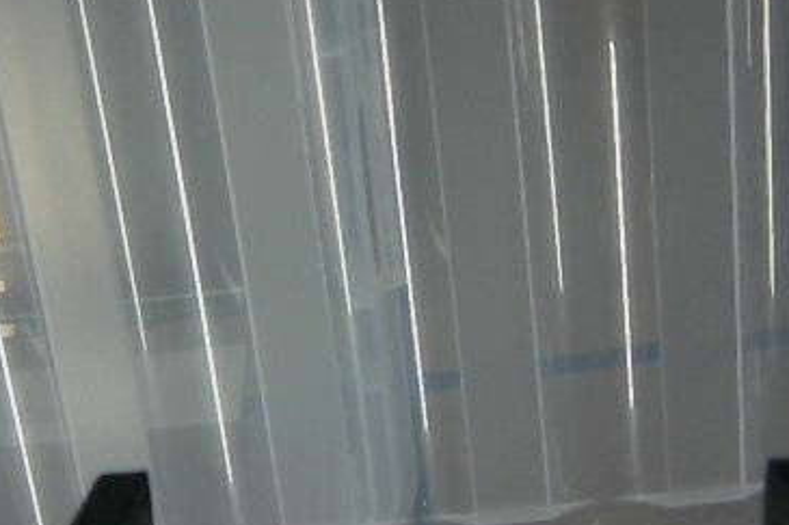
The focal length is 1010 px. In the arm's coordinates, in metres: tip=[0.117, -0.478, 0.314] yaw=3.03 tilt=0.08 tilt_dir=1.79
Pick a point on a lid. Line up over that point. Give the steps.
Lid: pixel (424, 83)
Spot straight below the gripper: (406, 231)
Offset right in the image ≈ 0.006 m
Offset up in the image ≈ 0.045 m
Image right, in the arm's axes = (cos(yaw), sin(yaw)) = (cos(3.03), sin(3.03)) = (-0.994, 0.111)
Image up, in the arm's axes = (-sin(yaw), cos(yaw)) = (-0.111, -0.994)
Move = offset right · image right + offset up · image up = 0.006 · (-0.994, 0.111) + 0.045 · (-0.111, -0.994) = (-0.011, -0.044) m
Target = tip + move = (0.117, -0.478) + (-0.011, -0.044) = (0.106, -0.522) m
Distance to move = √((-0.011)² + (-0.044)²) = 0.045 m
Lined up already (within 0.02 m)? 0.045 ≥ 0.02, so no
